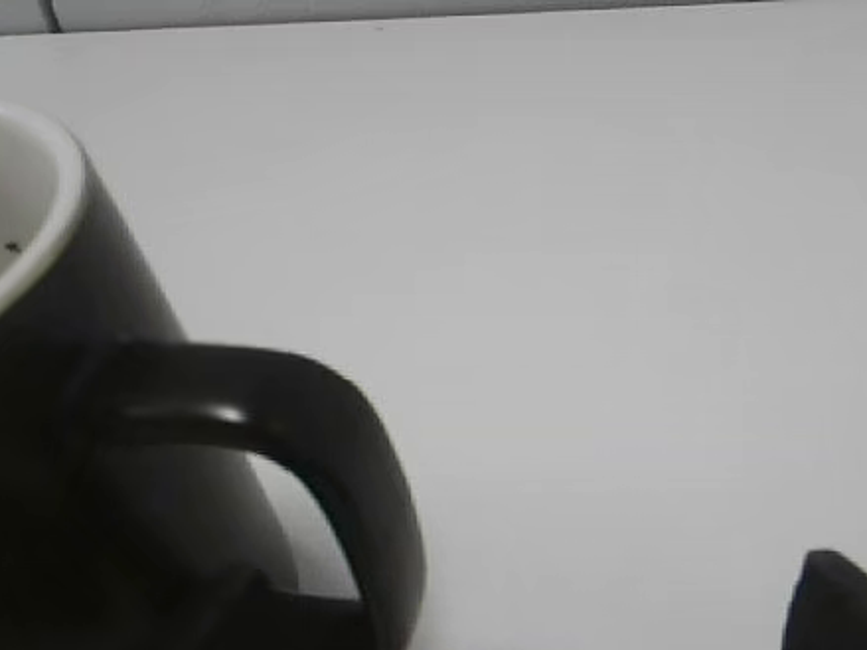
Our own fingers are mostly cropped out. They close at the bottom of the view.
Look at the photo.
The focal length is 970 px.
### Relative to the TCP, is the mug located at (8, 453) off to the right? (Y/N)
N

